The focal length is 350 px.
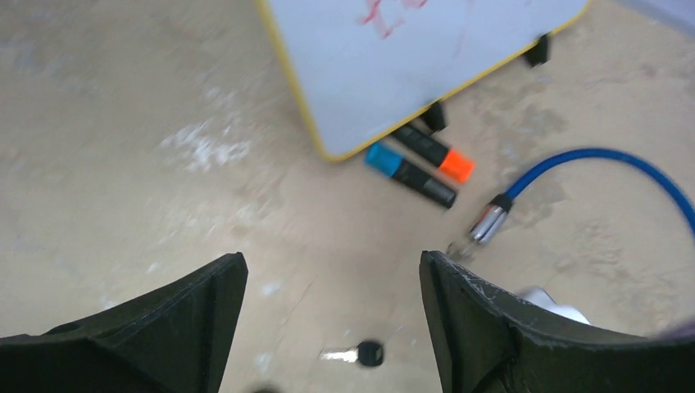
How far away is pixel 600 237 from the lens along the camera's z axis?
1.366 feet

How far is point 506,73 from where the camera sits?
1.332 ft

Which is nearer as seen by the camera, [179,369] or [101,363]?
[101,363]

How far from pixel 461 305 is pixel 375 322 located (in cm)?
27.0

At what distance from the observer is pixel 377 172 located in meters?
0.367

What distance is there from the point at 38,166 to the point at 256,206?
19.0cm

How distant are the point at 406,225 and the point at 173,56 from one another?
284 millimetres

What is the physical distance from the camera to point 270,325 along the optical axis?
0.336 meters

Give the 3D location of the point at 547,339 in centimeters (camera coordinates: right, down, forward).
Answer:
(3.4, 2.4, 6.0)

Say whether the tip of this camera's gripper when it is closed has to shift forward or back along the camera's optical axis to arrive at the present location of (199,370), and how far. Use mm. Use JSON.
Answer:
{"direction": "back", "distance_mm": 45}

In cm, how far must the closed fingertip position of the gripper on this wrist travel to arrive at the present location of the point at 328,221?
20.6

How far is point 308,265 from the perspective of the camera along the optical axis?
13.65 inches

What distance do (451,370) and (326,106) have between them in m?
0.226

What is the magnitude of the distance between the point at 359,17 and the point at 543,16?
226mm

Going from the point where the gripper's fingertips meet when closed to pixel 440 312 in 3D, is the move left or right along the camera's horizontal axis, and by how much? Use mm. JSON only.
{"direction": "right", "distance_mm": 39}

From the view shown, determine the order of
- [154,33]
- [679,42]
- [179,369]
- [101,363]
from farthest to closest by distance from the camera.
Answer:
[679,42]
[154,33]
[179,369]
[101,363]

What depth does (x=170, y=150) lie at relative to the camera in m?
0.329

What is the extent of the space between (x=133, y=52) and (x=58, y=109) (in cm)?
8.3

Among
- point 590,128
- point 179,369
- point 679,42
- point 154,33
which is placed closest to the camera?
point 179,369

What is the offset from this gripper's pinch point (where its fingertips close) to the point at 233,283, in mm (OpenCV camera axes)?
(-37, 6, -17)

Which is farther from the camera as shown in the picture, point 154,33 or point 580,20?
point 580,20

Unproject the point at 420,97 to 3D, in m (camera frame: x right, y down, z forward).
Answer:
(0.065, -0.098, 0.338)

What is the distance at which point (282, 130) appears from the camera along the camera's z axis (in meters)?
0.350

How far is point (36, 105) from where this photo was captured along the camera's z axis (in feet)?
1.017

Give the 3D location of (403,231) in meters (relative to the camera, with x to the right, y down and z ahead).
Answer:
(0.053, 0.033, 0.368)

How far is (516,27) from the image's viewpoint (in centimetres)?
34.8

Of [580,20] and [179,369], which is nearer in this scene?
[179,369]
